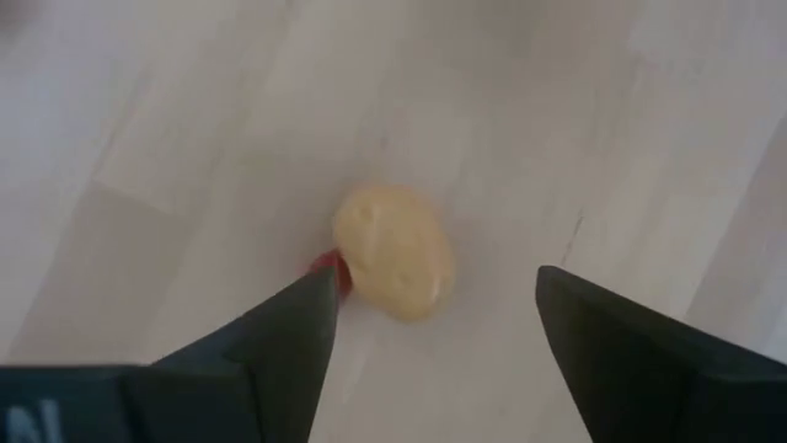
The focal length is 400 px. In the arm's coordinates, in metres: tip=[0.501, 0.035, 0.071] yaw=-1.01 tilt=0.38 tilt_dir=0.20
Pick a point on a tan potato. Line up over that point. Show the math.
Tan potato: pixel (391, 240)
Where the gripper would land: (405, 267)
Error right in the picture ≈ -0.005 m
Error up in the picture ≈ 0.010 m
Picture right, in the arm's axes = (cos(yaw), sin(yaw)) = (cos(-1.01), sin(-1.01)) = (0.532, -0.847)
Picture up, in the arm's axes = (-sin(yaw), cos(yaw)) = (0.847, 0.532)
Move = error right * picture right + error up * picture up = -0.005 * (0.532, -0.847) + 0.010 * (0.847, 0.532) = (0.006, 0.010) m
Goal = tip + move = (0.501, 0.035) + (0.006, 0.010) = (0.507, 0.045) m
Length of the move = sqrt(0.006^2 + 0.010^2) = 0.012 m
Lined up to begin with (within 0.02 m)? 0.012 < 0.02, so yes
